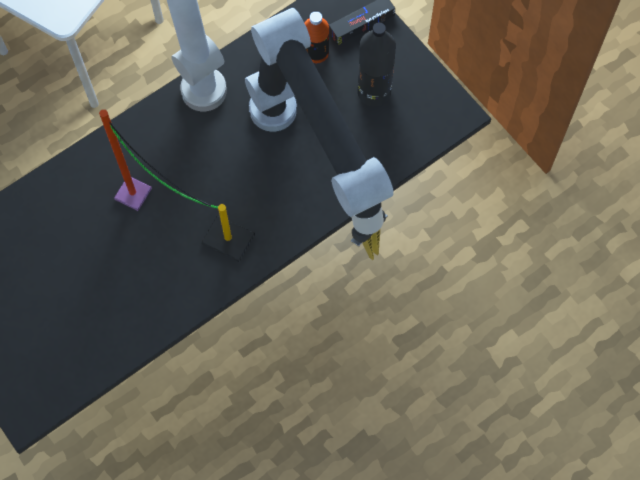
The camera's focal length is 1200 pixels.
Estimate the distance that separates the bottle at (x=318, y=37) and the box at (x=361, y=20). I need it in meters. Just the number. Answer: 0.18
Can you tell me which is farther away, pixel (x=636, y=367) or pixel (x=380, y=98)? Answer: pixel (x=636, y=367)
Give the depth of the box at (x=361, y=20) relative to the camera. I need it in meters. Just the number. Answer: 3.17
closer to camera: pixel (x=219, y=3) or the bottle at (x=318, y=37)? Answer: bottle at (x=318, y=37)
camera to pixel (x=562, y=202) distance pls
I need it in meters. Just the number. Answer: 3.87
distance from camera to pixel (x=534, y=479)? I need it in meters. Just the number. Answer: 3.55
